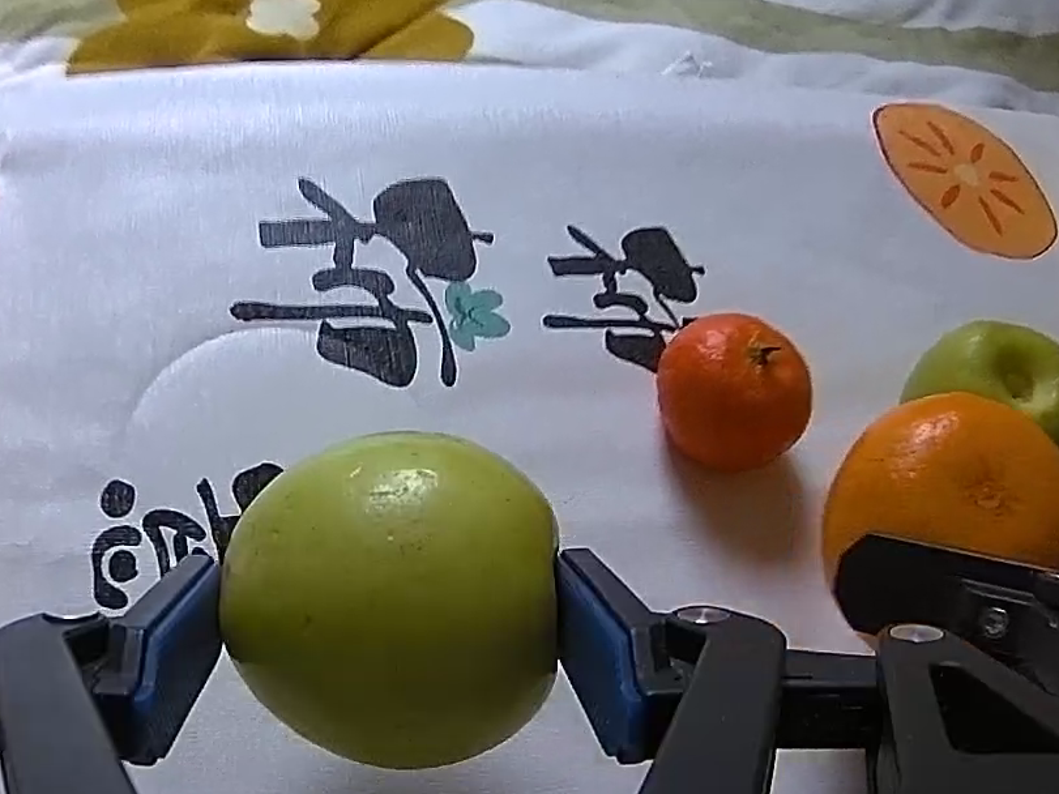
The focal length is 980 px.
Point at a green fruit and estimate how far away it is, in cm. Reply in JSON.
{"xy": [388, 606], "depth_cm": 12.4}
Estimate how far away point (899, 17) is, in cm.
73.5
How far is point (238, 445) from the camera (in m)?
0.219
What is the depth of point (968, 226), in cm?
30.2
